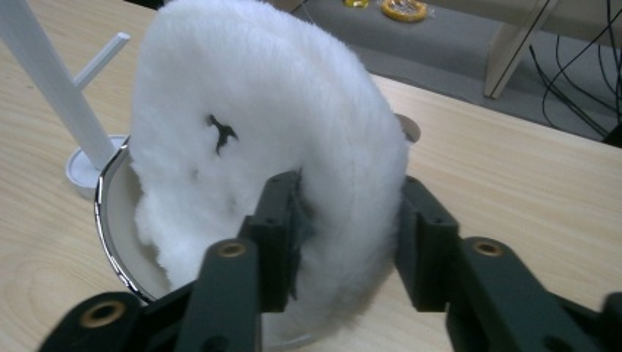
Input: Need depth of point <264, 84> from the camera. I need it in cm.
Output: Close to 9.3 centimetres.
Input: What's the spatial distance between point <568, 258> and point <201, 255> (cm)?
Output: Around 26.7 centimetres, point to point.
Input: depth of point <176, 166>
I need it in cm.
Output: Roughly 14.5 centimetres from the viewpoint.
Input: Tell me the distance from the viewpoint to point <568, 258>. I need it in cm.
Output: Around 24.0 centimetres.
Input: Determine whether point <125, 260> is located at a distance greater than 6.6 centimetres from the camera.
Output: yes
